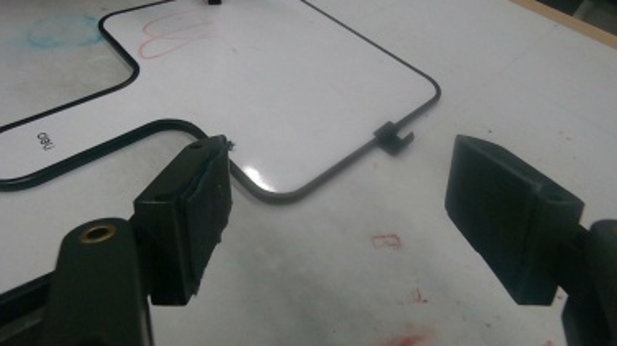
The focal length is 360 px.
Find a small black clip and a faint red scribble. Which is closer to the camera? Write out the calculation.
Small black clip: at (389, 143), depth: about 20.9 cm
Faint red scribble: at (178, 30), depth: about 25.4 cm
Depths: 20.9 < 25.4
Answer: small black clip
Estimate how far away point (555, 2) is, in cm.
135.3
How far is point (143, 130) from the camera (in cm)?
18.7
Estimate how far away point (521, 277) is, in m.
0.074
